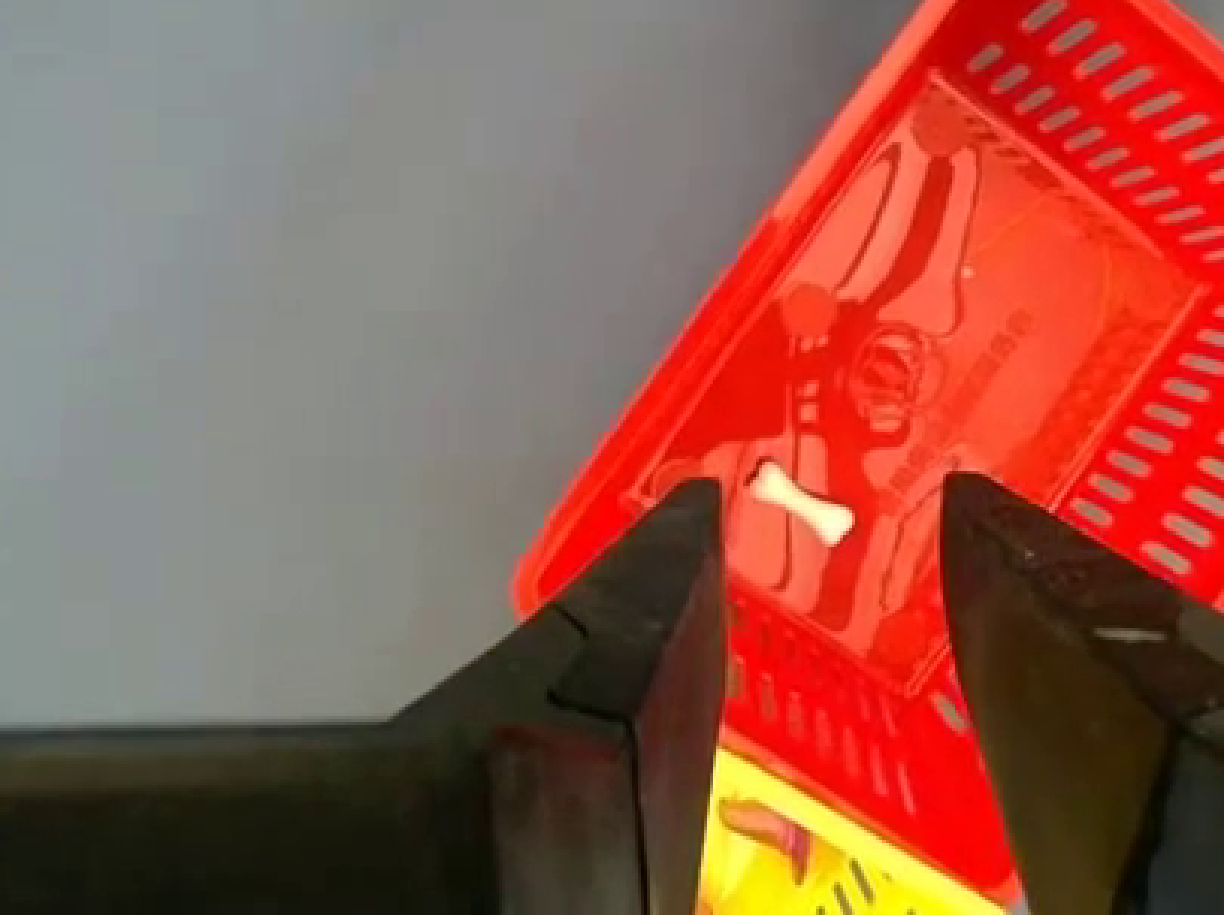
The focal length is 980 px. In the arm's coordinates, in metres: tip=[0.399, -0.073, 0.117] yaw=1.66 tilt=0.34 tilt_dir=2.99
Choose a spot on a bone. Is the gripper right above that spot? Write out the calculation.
Bone: at (829, 517)
Going straight down, the gripper lands at: (736, 436)
Offset right in the image ≈ 0.021 m
Offset up in the image ≈ -0.019 m
Image right, in the arm's axes = (cos(yaw), sin(yaw)) = (cos(1.66), sin(1.66)) = (-0.089, 0.996)
Image up, in the arm's axes = (-sin(yaw), cos(yaw)) = (-0.996, -0.089)
Move = offset right * image right + offset up * image up = 0.021 * (-0.089, 0.996) + (-0.019) * (-0.996, -0.089) = (0.017, 0.023) m
New position = tip + move = (0.399, -0.073) + (0.017, 0.023) = (0.416, -0.050) m
Distance to move = sqrt(0.017^2 + 0.023^2) = 0.029 m
Lined up (within 0.02 m)? 0.029 >= 0.02, so no
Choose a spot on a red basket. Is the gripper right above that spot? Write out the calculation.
Red basket: at (1083, 291)
Going straight down, the gripper lands at: (736, 436)
Offset right in the image ≈ 0.082 m
Offset up in the image ≈ 0.034 m
Image right, in the arm's axes = (cos(yaw), sin(yaw)) = (cos(1.66), sin(1.66)) = (-0.089, 0.996)
Image up, in the arm's axes = (-sin(yaw), cos(yaw)) = (-0.996, -0.089)
Move = offset right * image right + offset up * image up = 0.082 * (-0.089, 0.996) + 0.034 * (-0.996, -0.089) = (-0.041, 0.079) m
New position = tip + move = (0.399, -0.073) + (-0.041, 0.079) = (0.358, 0.006) m
Distance to move = sqrt((-0.041)^2 + 0.079^2) = 0.089 m
Lined up (within 0.02 m)? 0.089 >= 0.02, so no
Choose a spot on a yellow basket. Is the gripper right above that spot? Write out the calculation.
Yellow basket: at (754, 856)
Going straight down, the gripper lands at: (736, 436)
Offset right in the image ≈ 0.006 m
Offset up in the image ≈ -0.101 m
Image right, in the arm's axes = (cos(yaw), sin(yaw)) = (cos(1.66), sin(1.66)) = (-0.089, 0.996)
Image up, in the arm's axes = (-sin(yaw), cos(yaw)) = (-0.996, -0.089)
Move = offset right * image right + offset up * image up = 0.006 * (-0.089, 0.996) + (-0.101) * (-0.996, -0.089) = (0.100, 0.015) m
New position = tip + move = (0.399, -0.073) + (0.100, 0.015) = (0.499, -0.058) m
Distance to move = sqrt(0.100^2 + 0.015^2) = 0.101 m
Lined up (within 0.02 m)? 0.101 >= 0.02, so no
